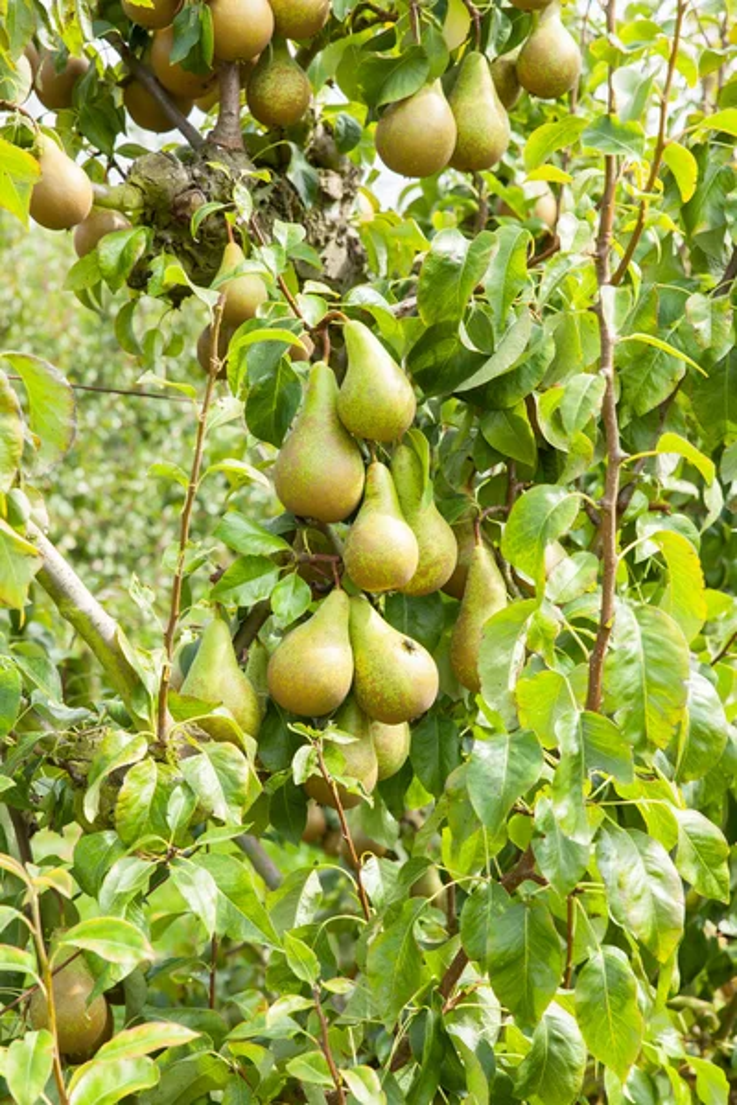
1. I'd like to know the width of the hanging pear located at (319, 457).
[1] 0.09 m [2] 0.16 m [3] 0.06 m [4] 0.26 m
[3] 0.06 m
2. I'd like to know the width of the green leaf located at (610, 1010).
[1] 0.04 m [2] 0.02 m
[1] 0.04 m
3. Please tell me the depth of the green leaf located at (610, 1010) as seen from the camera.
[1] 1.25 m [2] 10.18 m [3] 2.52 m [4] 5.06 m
[1] 1.25 m
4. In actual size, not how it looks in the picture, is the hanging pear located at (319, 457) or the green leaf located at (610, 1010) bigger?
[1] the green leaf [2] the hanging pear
[2] the hanging pear
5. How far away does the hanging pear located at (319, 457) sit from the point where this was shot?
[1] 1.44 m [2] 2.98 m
[1] 1.44 m
